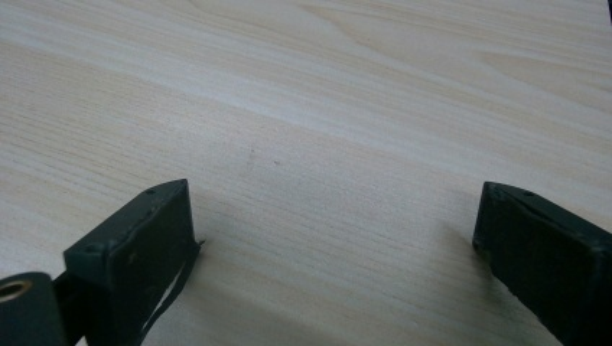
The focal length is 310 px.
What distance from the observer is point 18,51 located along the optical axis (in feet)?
0.45

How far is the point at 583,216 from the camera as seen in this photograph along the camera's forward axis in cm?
10.7

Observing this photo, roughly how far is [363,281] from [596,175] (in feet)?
0.32

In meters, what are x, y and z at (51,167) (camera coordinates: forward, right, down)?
(0.112, -0.091, -0.002)

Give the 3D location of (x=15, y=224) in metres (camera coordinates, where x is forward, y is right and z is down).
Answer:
(0.102, -0.095, 0.017)

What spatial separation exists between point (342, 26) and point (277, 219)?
100 mm

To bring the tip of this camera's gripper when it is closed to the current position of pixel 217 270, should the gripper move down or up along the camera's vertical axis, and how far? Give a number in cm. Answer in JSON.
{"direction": "down", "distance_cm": 2.4}

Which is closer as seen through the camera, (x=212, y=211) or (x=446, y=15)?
(x=212, y=211)

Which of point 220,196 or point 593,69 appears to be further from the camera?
point 593,69

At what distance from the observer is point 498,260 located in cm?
8.0

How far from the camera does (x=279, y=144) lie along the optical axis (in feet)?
0.39

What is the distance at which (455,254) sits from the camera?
0.10 meters

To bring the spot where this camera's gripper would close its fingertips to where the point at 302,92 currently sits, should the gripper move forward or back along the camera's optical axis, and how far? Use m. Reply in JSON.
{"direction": "forward", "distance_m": 0.018}

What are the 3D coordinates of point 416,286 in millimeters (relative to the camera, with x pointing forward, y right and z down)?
(96, 34, 35)

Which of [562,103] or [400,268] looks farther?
[562,103]

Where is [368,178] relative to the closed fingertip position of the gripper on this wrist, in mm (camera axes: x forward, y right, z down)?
(0, 14, -5)

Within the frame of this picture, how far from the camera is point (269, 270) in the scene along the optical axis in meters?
0.10

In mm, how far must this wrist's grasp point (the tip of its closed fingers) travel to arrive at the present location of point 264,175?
24

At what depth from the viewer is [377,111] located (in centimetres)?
12.6

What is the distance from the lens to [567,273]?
0.06 metres

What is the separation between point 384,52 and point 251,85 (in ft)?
0.20

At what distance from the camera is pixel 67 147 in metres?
0.12

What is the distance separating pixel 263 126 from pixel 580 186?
0.389ft

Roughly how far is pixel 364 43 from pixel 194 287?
123 millimetres

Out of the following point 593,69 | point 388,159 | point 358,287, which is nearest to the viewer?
point 358,287

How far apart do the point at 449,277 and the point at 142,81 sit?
0.14 metres

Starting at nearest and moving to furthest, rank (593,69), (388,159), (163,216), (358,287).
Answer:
(163,216)
(358,287)
(388,159)
(593,69)
